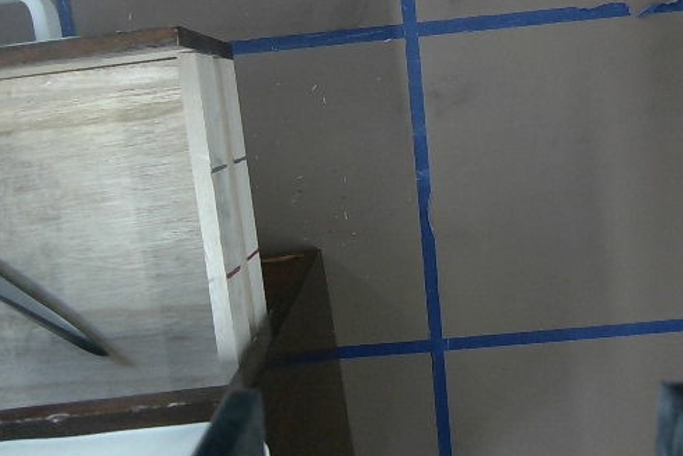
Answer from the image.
1. Is the white bar handle less than 13in from where the fingers end?
No.
